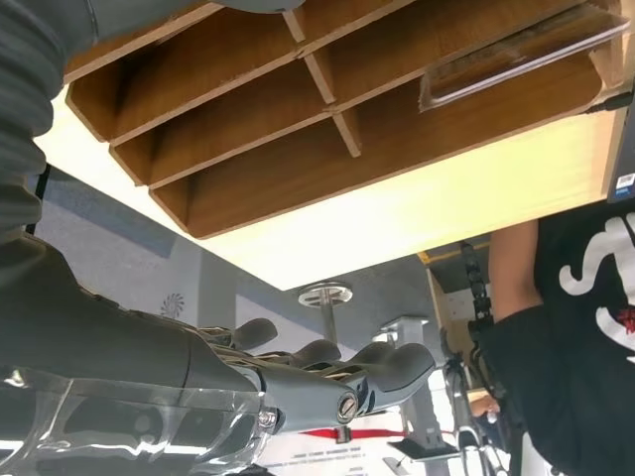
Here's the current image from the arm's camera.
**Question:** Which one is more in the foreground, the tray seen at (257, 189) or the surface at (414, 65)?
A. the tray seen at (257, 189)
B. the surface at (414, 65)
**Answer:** B. the surface at (414, 65)

